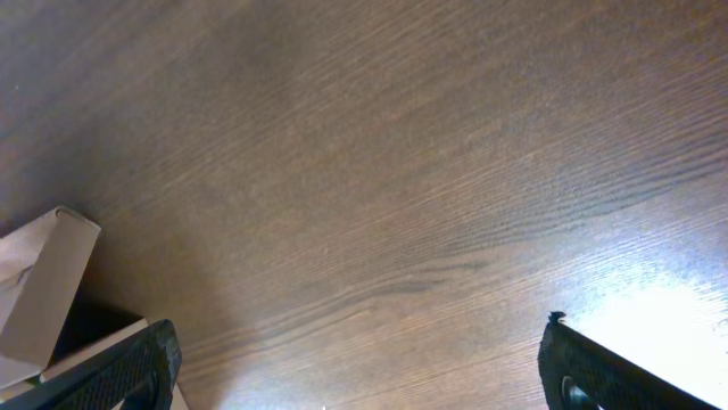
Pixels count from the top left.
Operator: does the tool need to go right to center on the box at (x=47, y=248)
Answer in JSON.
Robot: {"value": false}
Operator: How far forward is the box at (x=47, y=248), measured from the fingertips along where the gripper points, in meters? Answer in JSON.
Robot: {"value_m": 0.191}
